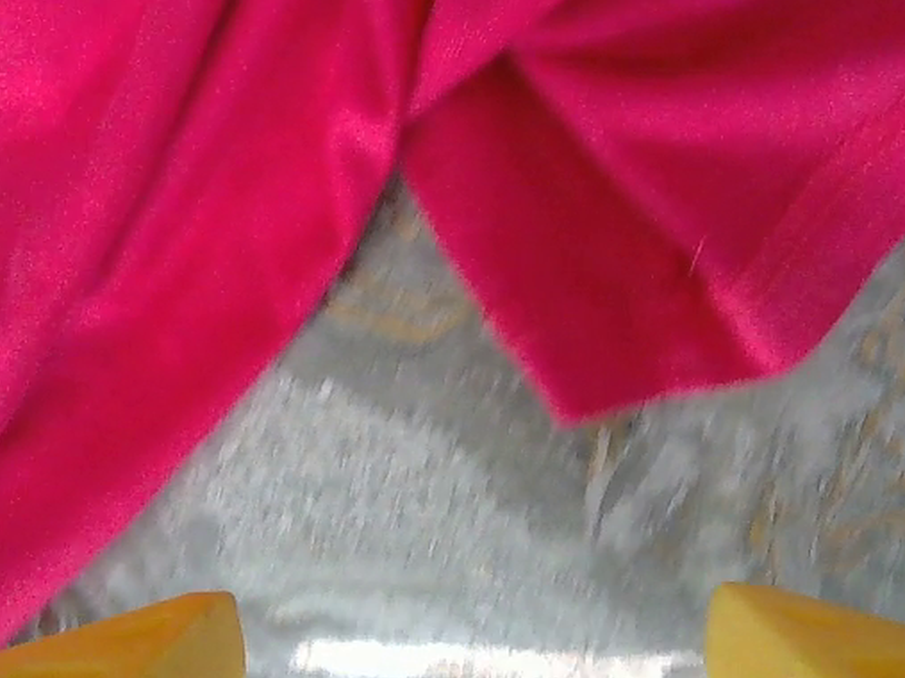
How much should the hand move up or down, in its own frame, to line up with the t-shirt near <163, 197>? 41 millimetres up.
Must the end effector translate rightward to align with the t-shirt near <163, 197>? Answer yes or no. no
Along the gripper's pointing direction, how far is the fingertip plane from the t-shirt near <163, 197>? 75 millimetres.
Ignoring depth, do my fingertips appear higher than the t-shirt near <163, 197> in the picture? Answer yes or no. No.
